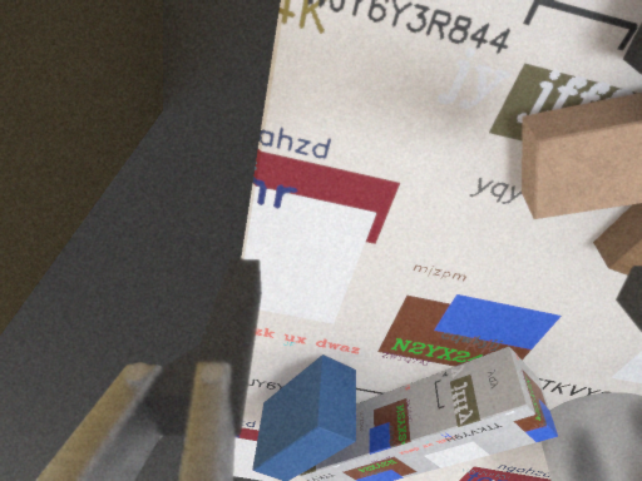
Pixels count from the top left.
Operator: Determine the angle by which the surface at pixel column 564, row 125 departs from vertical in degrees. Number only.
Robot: 0
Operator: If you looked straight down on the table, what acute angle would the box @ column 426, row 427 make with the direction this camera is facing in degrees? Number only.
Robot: 45
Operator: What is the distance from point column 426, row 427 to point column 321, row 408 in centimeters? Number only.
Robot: 7.7
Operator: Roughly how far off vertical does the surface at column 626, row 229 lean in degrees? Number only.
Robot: 0
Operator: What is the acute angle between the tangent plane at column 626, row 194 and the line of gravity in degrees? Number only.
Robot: 90
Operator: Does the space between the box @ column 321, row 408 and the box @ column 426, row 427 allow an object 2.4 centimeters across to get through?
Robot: nope
